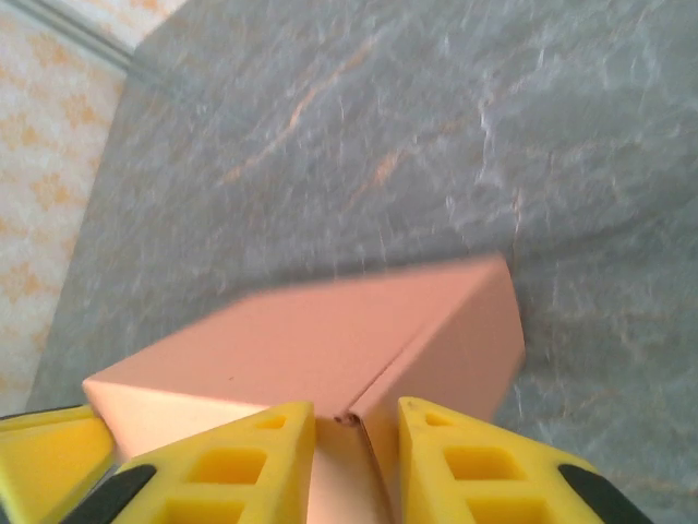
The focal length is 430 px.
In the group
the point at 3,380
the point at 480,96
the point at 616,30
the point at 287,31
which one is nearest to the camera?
the point at 616,30

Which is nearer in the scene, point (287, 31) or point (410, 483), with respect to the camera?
point (410, 483)

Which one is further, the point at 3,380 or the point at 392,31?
the point at 3,380

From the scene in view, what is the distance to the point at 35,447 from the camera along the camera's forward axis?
15.4 centimetres

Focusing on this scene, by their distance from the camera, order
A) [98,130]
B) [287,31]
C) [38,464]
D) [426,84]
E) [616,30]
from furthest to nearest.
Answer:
[98,130]
[287,31]
[426,84]
[616,30]
[38,464]

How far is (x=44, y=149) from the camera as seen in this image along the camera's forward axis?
64.0cm

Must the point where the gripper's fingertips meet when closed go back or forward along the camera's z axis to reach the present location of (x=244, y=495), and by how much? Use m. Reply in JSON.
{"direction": "back", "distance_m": 0.036}

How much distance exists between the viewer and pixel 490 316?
146 millimetres

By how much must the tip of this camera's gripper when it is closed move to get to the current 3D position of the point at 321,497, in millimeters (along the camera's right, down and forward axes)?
(-8, 21, 7)

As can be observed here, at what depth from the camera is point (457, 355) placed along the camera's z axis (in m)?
0.12

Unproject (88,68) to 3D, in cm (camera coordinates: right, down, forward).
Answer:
(-43.6, -31.3, 69.6)

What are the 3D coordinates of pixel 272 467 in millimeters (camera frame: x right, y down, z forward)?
(-12, 32, 64)

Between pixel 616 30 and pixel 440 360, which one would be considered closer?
pixel 440 360

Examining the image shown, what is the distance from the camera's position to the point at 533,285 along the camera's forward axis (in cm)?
17.5

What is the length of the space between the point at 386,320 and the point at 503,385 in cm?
5.1

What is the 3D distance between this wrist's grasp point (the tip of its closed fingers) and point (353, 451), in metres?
0.007

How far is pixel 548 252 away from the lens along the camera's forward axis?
0.17 meters

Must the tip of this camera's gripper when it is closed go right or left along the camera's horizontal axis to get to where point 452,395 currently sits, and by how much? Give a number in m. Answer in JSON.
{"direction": "right", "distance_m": 0.027}

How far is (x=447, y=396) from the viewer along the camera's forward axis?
117mm

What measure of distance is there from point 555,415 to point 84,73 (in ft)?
2.70

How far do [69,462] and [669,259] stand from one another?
23.1cm

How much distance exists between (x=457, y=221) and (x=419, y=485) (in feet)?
0.52

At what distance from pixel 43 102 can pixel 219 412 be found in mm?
740

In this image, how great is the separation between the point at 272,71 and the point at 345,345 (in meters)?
0.31

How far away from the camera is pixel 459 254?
0.20 meters

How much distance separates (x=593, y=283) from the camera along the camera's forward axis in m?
0.16

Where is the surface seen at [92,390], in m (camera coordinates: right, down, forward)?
(-0.107, 0.054, 0.172)
